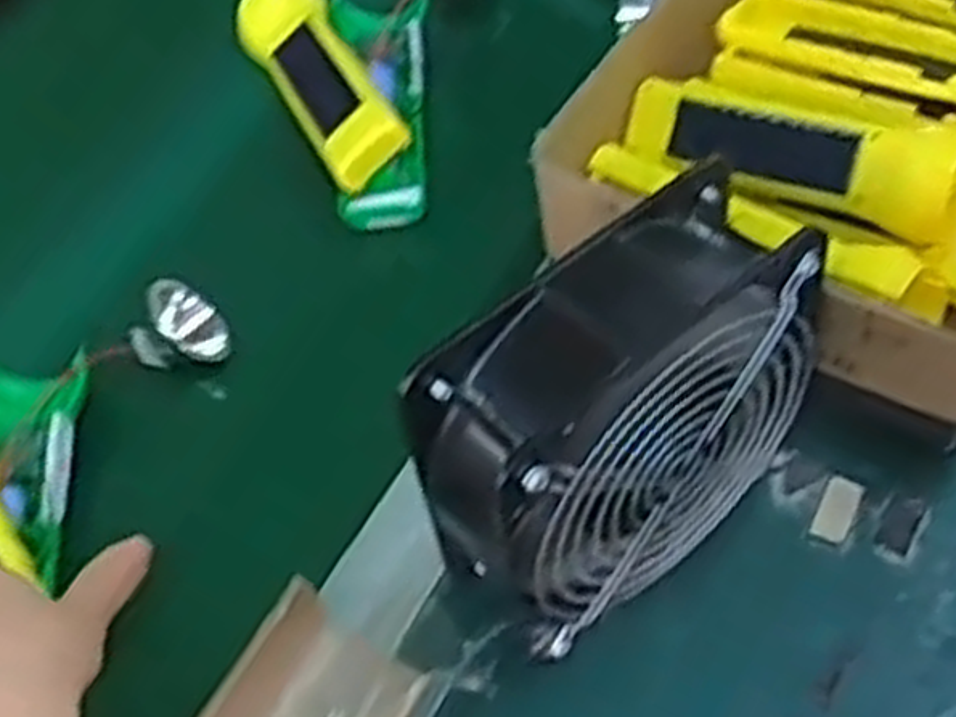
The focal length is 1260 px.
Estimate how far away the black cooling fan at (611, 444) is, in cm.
46.7
